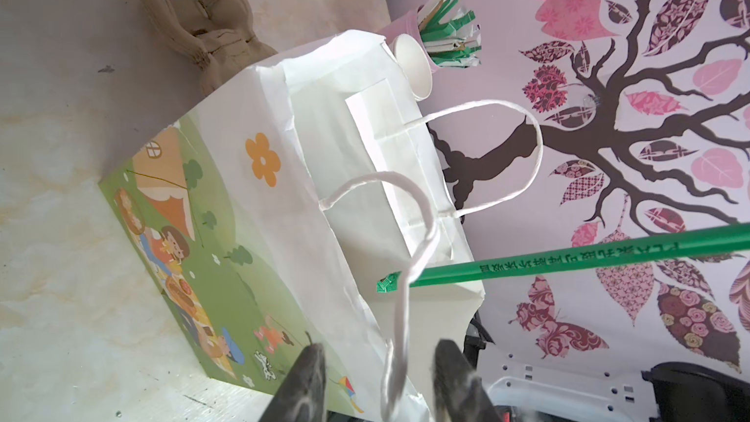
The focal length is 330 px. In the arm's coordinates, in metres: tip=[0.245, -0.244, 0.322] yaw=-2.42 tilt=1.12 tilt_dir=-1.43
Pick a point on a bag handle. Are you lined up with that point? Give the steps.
Bag handle: at (396, 358)
Where the gripper would land, going straight down: (374, 365)
Error right in the picture ≈ -0.001 m
Error up in the picture ≈ 0.002 m
Picture right, in the arm's axes = (cos(yaw), sin(yaw)) = (cos(-2.42), sin(-2.42)) = (-0.751, -0.661)
Picture up, in the arm's axes = (-sin(yaw), cos(yaw)) = (0.661, -0.751)
Move = error right × picture right + error up × picture up = -0.001 × (-0.751, -0.661) + 0.002 × (0.661, -0.751) = (0.002, -0.001) m
Target = tip + move = (0.245, -0.244) + (0.002, -0.001) = (0.247, -0.245) m
Distance to move = √(0.002² + (-0.001)²) = 0.002 m
Lined up (within 0.02 m)? 0.002 < 0.02, so yes
